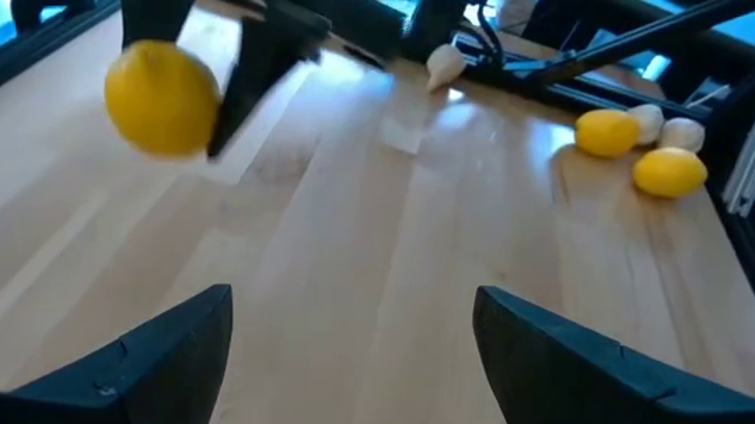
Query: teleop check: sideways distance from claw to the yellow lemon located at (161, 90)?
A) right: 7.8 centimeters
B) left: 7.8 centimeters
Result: B)
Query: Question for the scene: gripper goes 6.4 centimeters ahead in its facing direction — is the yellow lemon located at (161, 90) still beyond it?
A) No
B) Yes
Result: B)
